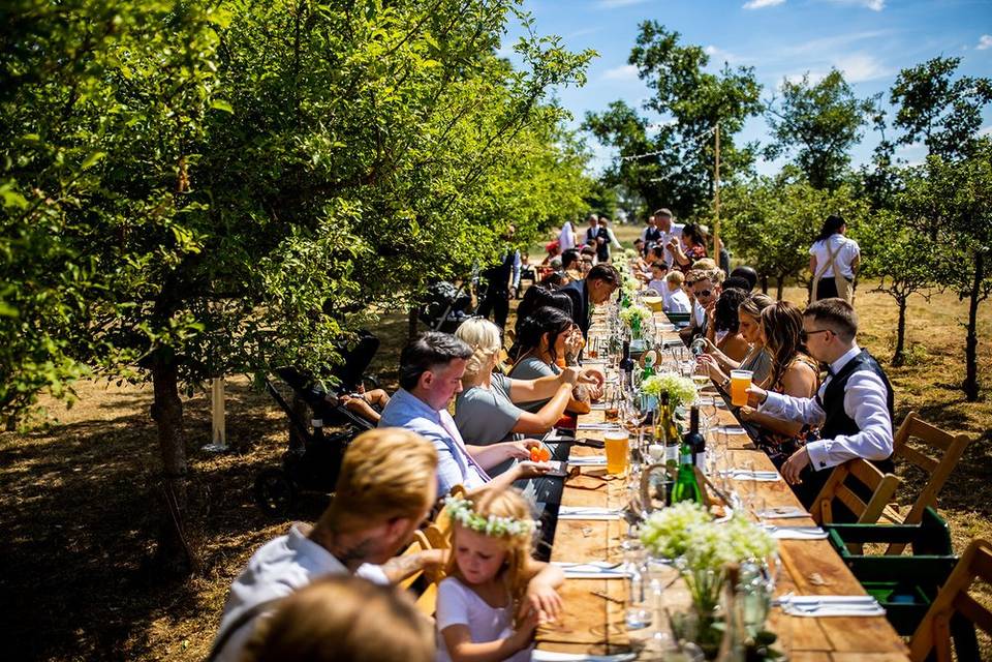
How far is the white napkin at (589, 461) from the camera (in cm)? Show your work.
Edge pixels: (567, 461), (606, 461)
Physical size ≈ 22.4 cm
Size in pixels = 606 − 567 = 39 px
Focal length ≈ 730 px
Depth = focal length × physical size ÷ size in pixels = 730 × 22.4 ÷ 39 = 419.3 cm
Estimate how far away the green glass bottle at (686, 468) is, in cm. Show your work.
Edge pixels: (683, 438), (687, 501)
Physical size ≈ 27.4 cm
Size in pixels = √((687 − 683)² + (501 − 438)²) = 63 px
Depth = focal length × physical size ÷ size in pixels = 730 × 27.4 ÷ 63 = 317.5 cm
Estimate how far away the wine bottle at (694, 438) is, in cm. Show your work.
Edge pixels: (691, 407), (703, 471)
Physical size ≈ 29.7 cm
Size in pixels = √((703 − 691)² + (471 − 407)²) = 65 px
Depth = focal length × physical size ÷ size in pixels = 730 × 29.7 ÷ 65 = 333.6 cm
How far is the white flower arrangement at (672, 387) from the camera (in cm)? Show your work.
Edge pixels: (643, 381), (696, 399)
Physical size ≈ 30.5 cm
Size in pixels = √((696 − 643)² + (399 − 381)²) = 56 px
Depth = focal length × physical size ÷ size in pixels = 730 × 30.5 ÷ 56 = 397.6 cm
